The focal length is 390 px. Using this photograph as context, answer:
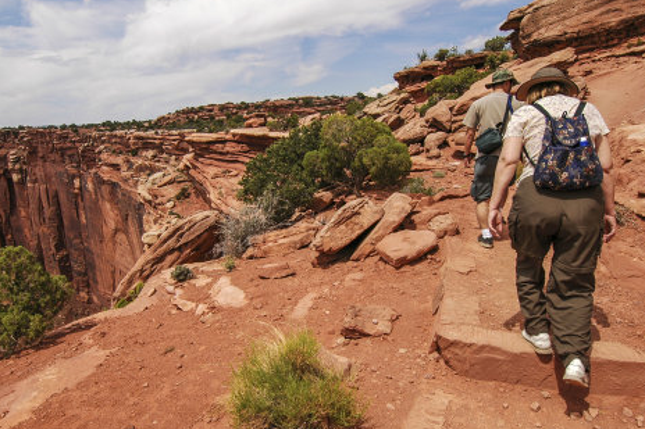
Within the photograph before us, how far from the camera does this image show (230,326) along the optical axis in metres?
6.05

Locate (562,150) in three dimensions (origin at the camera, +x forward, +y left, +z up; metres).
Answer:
(2.70, -1.59, 0.42)

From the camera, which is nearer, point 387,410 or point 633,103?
point 387,410

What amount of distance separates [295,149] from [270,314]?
329 inches

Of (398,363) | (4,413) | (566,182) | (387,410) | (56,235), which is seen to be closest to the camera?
(566,182)

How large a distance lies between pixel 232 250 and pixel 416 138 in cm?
802

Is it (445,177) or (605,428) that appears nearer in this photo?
(605,428)

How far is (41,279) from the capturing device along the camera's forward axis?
29.8ft

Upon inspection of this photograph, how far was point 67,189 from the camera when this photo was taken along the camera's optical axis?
3120cm

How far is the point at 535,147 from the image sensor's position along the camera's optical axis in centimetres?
294

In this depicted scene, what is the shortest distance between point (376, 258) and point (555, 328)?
3765 mm

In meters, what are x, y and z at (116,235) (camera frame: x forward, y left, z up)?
(26.50, 14.49, -1.47)

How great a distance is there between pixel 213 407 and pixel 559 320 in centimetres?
315

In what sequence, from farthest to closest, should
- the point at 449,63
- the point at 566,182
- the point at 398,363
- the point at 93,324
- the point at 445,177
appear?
1. the point at 449,63
2. the point at 445,177
3. the point at 93,324
4. the point at 398,363
5. the point at 566,182

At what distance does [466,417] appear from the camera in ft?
9.61

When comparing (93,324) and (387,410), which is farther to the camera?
(93,324)

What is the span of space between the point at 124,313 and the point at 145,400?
4.53 meters

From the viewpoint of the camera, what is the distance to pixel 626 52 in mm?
13029

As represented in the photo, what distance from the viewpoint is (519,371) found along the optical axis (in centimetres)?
313

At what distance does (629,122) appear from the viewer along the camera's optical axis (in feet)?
20.4

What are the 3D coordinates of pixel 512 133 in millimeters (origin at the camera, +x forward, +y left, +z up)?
(3004, -1405, 596)

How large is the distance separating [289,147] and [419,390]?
11116 millimetres

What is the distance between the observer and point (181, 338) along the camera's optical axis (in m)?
6.13
